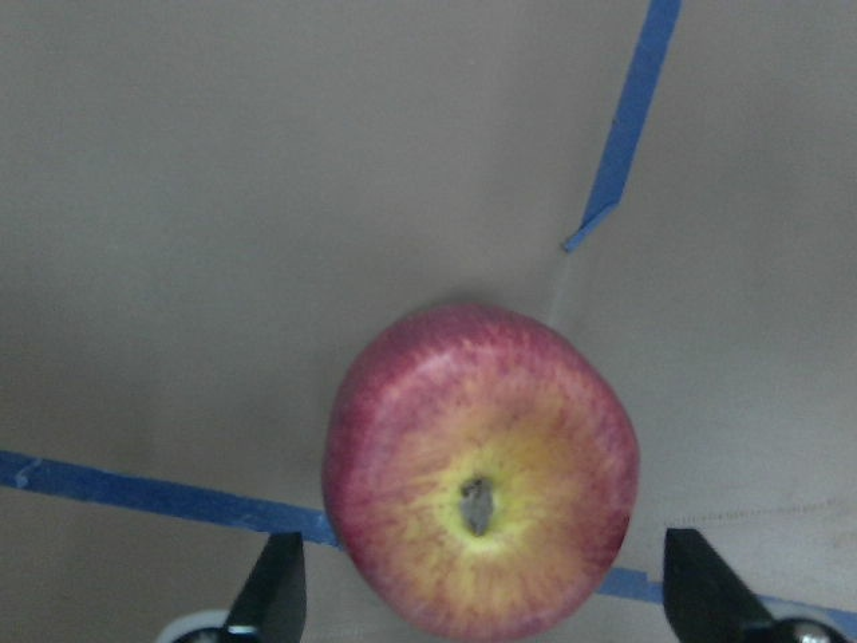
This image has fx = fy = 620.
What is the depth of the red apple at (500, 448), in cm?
13.9
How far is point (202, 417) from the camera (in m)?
0.18
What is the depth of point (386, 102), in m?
0.17
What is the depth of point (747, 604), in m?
0.11
